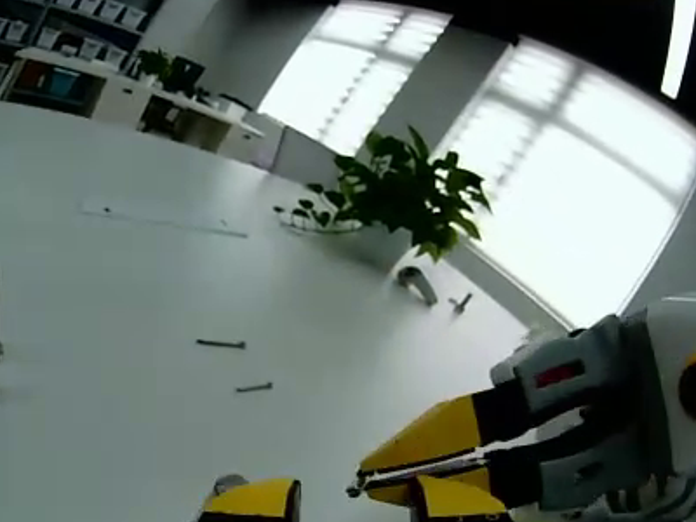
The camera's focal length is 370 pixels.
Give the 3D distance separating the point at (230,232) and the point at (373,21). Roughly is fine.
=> Roughly 398cm.
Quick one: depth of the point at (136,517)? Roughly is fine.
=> I'd estimate 14cm.
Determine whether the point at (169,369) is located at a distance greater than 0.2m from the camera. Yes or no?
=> yes
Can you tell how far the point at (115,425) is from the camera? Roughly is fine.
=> Estimated at 19cm.
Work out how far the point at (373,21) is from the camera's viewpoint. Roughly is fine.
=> About 352cm.
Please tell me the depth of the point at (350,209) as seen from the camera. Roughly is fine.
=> It's roughly 88cm from the lens.
